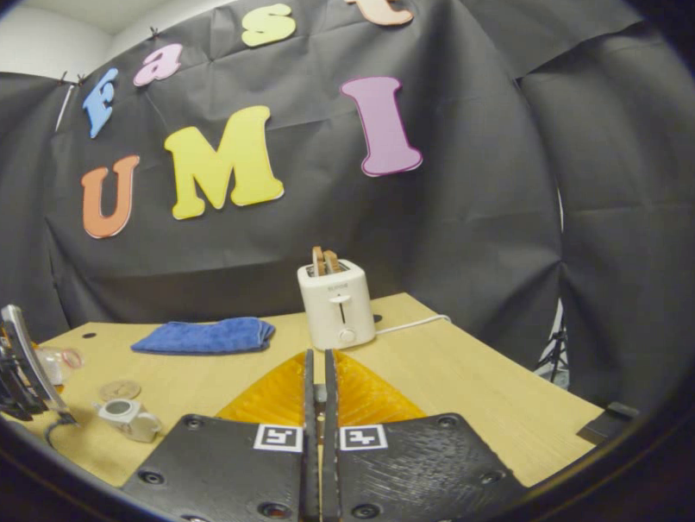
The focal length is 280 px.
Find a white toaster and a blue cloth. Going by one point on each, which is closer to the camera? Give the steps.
White toaster: pixel (336, 292), depth ~ 51.2 cm
Blue cloth: pixel (240, 335), depth ~ 63.8 cm
Compare the depths: 51.2 < 63.8
Answer: white toaster
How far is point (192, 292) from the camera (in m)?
0.839
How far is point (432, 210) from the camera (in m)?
0.721
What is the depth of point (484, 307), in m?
0.698
